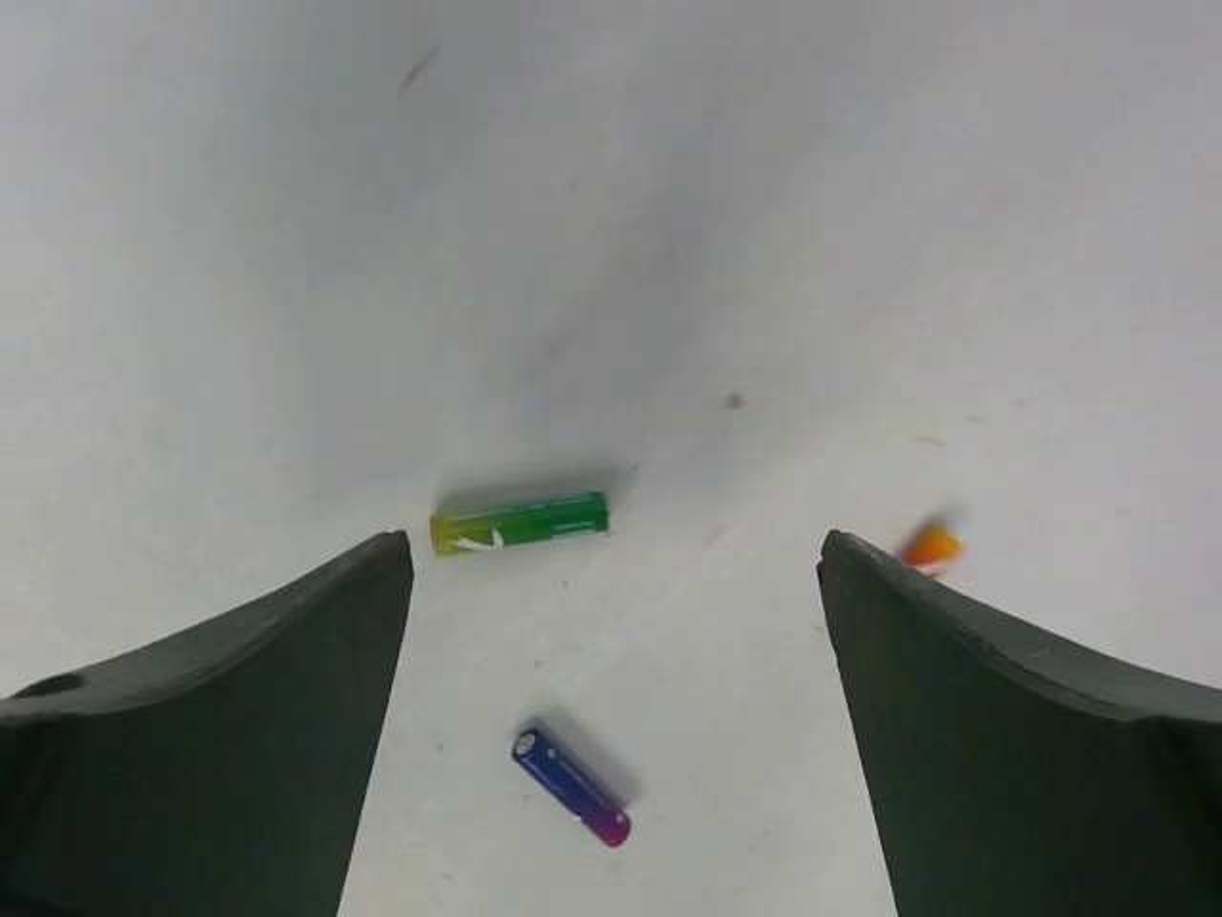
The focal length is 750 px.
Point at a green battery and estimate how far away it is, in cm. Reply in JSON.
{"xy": [558, 516], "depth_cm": 18.3}
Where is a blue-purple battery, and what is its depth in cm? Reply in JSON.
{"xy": [537, 753], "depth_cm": 20.0}
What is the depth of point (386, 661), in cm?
13.4
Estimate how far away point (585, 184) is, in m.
0.170
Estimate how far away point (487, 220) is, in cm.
16.8
